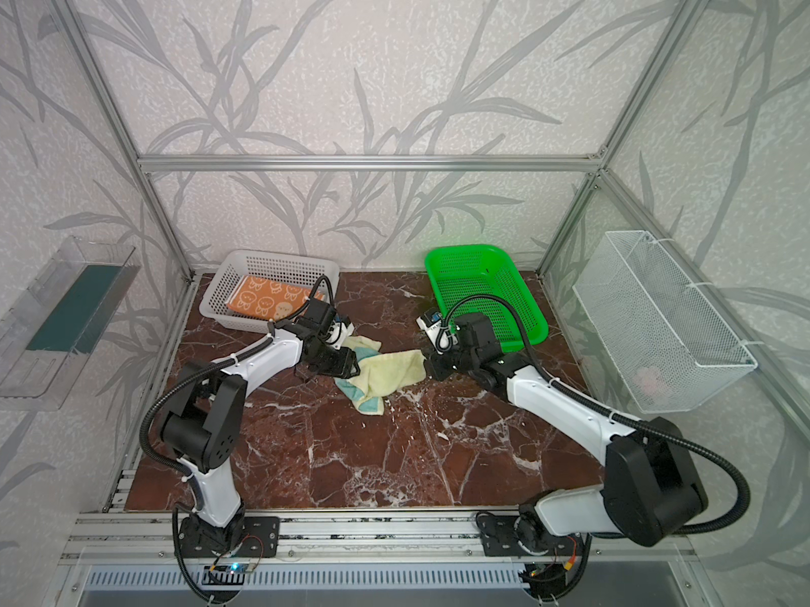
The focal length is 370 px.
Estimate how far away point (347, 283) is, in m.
1.215
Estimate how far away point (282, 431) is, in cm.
89.9
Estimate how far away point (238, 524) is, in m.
0.664
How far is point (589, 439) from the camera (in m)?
0.488
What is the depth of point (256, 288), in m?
1.142
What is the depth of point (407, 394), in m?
0.961
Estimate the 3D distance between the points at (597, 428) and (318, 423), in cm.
60.3
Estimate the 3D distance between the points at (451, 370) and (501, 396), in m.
0.146
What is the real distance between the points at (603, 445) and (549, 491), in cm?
29.1
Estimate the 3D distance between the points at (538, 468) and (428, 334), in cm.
40.6
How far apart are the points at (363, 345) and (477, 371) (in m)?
0.402
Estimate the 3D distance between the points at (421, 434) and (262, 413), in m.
0.392
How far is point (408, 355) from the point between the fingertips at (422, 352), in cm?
3.7
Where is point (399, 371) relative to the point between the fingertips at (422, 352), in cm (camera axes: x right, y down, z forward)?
-5.2, 5.0, 2.9
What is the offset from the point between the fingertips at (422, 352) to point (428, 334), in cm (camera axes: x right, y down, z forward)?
-0.7, -5.0, -9.4
